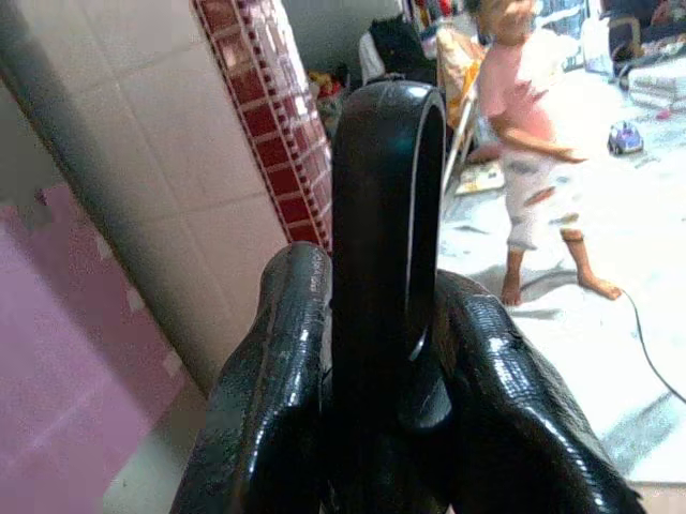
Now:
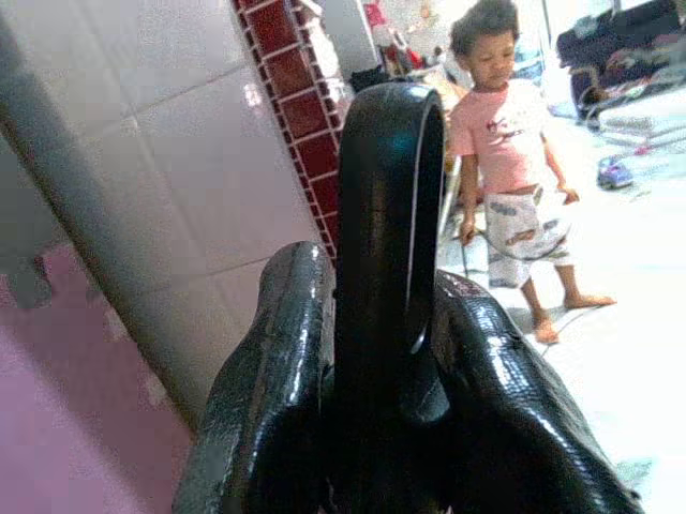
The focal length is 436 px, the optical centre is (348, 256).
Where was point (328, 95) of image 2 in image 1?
[266, 69]
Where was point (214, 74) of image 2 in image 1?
[175, 47]
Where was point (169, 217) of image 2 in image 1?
[148, 165]
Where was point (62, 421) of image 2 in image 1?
[57, 317]
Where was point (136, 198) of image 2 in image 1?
[121, 148]
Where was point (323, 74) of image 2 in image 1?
[261, 51]
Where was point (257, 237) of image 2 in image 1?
[217, 185]
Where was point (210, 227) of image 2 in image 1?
[180, 175]
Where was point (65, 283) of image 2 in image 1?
[63, 214]
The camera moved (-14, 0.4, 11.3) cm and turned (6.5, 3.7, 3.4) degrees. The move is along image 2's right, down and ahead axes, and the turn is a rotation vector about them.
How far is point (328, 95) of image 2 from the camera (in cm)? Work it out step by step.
In image 1: (266, 69)
Lens distortion: small
Without the rotation = (266, 69) rotated by (-6.5, -3.7, -3.4) degrees = (231, 129)
Disparity in x = 231 - 328 = -97 px
Pixels from centre = 231 - 348 = -117 px
Depth = (focal length × move right - pixels from centre × move ahead) / disparity = (436 × (-14) - (-117) × 11.3) / (-97) = (-6104 - (-1322.1)) / (-97) = -4781.9 / (-97) = 49.3 cm
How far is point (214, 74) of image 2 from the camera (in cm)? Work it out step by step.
In image 1: (175, 47)
Lens distortion: small
Without the rotation = (175, 47) rotated by (-6.5, -3.7, -3.4) degrees = (140, 111)
Disparity in x = 140 - 214 = -74 px
Pixels from centre = 140 - 348 = -208 px
Depth = (focal length × move right - pixels from centre × move ahead) / disparity = (436 × (-14) - (-208) × 11.3) / (-74) = (-6104 - (-2350.4)) / (-74) = -3753.6 / (-74) = 50.7 cm
